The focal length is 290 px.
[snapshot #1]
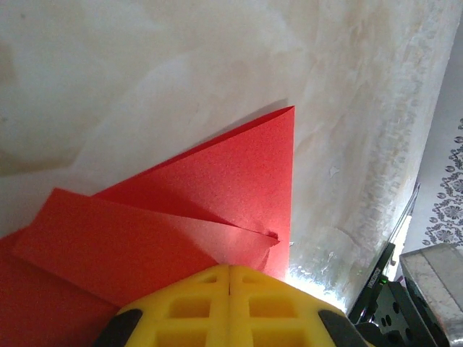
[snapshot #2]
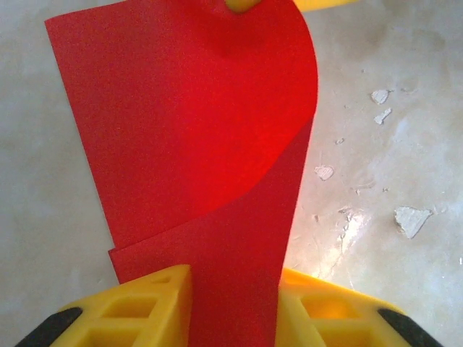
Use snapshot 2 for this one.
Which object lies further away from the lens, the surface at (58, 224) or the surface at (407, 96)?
the surface at (407, 96)
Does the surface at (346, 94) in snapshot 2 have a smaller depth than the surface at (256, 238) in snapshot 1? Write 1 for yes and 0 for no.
0
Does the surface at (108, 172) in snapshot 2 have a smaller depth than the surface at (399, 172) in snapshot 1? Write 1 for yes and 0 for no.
1
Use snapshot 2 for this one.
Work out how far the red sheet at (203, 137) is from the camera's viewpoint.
11.5 centimeters
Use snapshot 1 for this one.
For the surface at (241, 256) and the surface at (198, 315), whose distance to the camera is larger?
the surface at (241, 256)
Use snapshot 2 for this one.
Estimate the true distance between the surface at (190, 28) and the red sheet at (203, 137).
4.9 centimeters
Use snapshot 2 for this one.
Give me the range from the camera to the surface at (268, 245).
10.9 centimeters
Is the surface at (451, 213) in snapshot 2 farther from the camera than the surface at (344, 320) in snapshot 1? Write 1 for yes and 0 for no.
1
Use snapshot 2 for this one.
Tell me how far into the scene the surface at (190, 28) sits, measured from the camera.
12.2 centimeters
